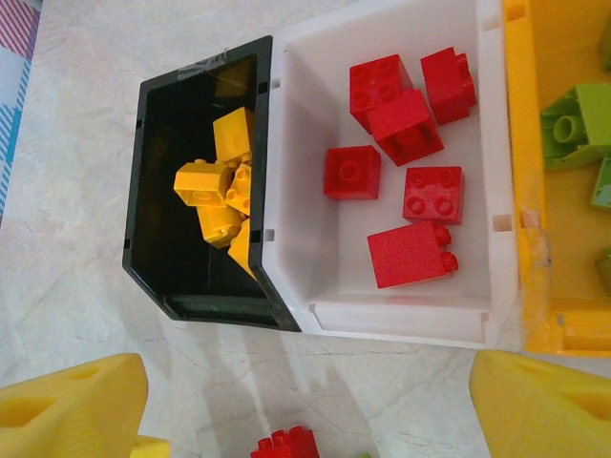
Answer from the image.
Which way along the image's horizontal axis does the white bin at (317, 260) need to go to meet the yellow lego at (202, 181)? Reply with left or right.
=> left
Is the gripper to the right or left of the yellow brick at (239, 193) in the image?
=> right
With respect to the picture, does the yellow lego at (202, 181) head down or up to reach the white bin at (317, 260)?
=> down
